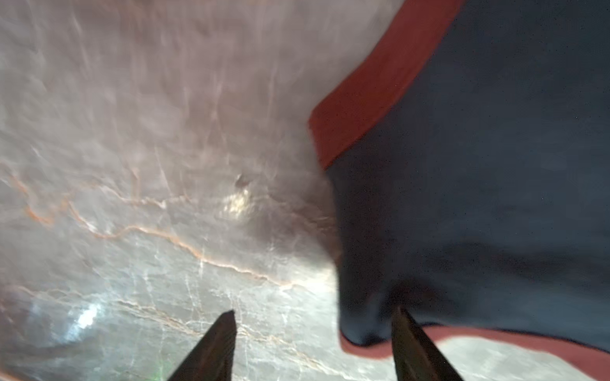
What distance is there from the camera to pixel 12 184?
13.1 centimetres

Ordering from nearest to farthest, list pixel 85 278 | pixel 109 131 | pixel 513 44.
pixel 513 44 < pixel 109 131 < pixel 85 278

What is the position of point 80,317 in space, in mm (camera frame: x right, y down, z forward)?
(-122, 64, 151)

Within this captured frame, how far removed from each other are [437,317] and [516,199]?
5.5 centimetres

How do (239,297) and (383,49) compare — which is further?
(239,297)

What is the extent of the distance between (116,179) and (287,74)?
9.0 centimetres

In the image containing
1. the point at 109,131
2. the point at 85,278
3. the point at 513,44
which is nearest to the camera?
the point at 513,44

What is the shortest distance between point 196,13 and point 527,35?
0.118 m

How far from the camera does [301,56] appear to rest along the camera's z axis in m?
0.099

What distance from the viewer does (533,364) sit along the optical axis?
0.406 feet

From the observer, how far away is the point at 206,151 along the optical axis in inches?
4.49

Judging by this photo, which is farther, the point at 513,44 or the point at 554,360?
the point at 554,360

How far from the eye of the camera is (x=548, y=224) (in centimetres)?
9.3

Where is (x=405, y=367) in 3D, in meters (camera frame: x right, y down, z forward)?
(0.032, 0.052, 0.085)

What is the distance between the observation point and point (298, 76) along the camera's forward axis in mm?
101

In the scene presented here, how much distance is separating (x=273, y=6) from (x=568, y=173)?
0.119 m

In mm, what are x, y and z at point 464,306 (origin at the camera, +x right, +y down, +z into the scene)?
(66, 45, 109)

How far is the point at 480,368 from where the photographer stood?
12.8 centimetres

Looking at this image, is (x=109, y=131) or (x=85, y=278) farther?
(x=85, y=278)

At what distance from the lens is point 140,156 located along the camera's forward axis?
0.118 metres

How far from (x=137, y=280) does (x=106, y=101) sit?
0.270 feet

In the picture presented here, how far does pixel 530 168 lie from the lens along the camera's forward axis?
8.9 cm

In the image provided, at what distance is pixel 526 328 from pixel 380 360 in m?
0.065
